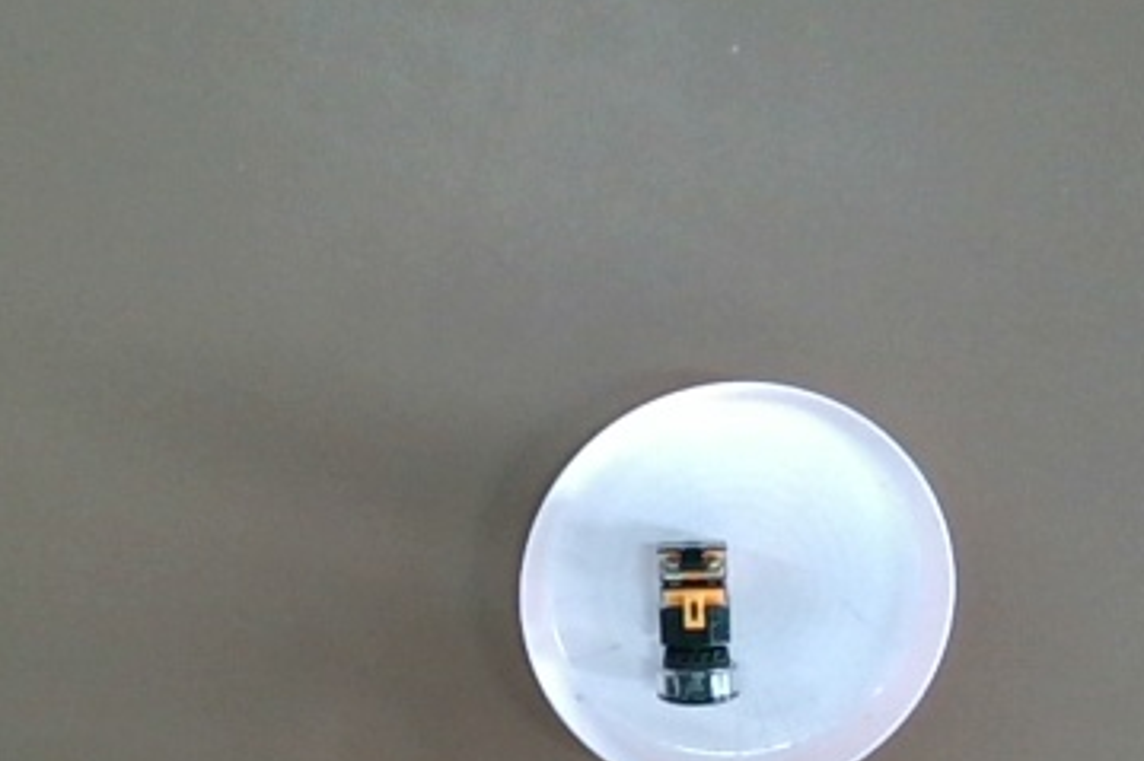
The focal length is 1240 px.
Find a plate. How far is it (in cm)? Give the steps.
Position in the image: (826, 514)
Endpoints: (521, 590), (954, 590)
Size in the image = 954 - 521 = 433 px
Actual size: about 18.5 cm
Depth = focal length * actual size / size in the image = 1240 * 18.5 / 433 = 53.0 cm
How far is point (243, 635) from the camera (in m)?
0.548
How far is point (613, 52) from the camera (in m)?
0.492
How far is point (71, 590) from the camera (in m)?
0.543
